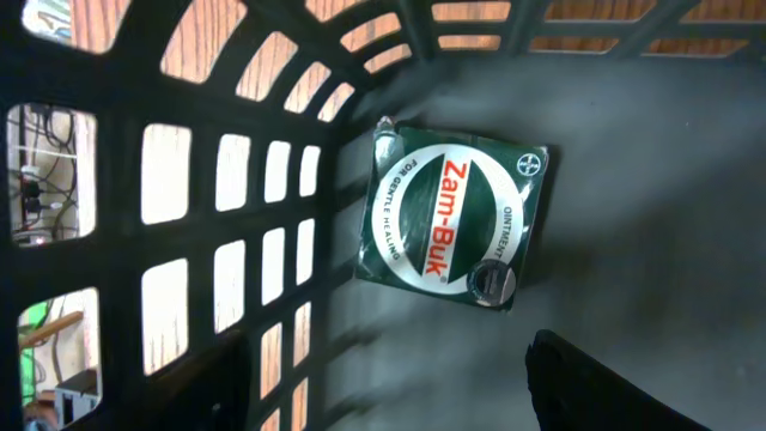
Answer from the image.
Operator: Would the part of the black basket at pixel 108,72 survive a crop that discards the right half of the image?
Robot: yes
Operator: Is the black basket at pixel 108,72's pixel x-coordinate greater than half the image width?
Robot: no
